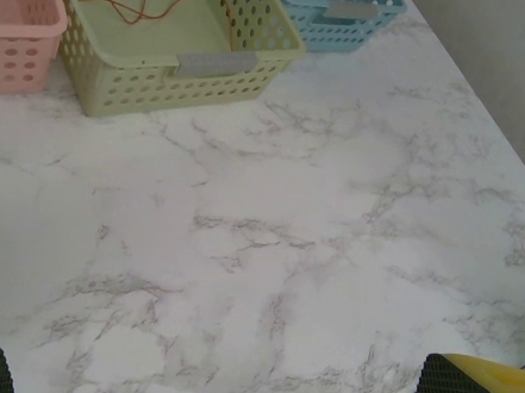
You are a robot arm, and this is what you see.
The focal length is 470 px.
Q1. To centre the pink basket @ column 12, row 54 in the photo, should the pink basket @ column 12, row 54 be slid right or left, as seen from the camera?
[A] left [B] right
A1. [B] right

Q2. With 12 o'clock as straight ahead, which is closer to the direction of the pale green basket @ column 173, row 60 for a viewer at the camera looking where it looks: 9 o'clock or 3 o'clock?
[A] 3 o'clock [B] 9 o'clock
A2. [B] 9 o'clock

